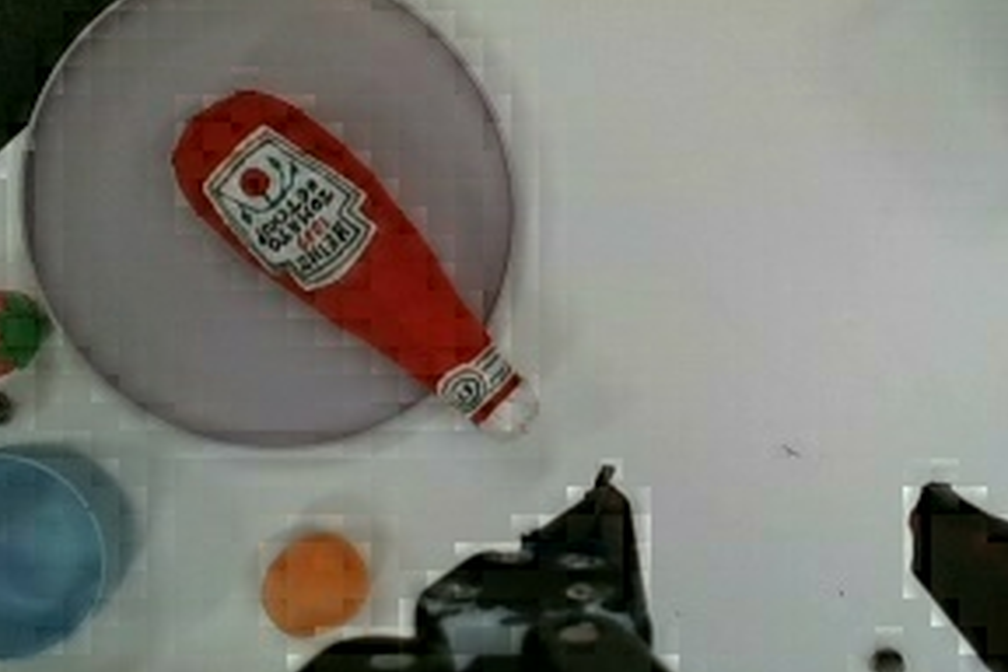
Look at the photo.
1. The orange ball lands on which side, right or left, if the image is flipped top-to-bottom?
left
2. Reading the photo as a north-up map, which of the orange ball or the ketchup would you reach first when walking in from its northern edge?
the ketchup
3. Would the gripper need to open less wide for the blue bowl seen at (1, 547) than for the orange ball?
no
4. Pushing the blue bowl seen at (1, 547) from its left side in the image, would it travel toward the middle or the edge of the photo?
the middle
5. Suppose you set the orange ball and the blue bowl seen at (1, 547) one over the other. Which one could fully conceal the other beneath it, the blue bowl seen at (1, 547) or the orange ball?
the blue bowl
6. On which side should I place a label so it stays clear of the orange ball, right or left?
right
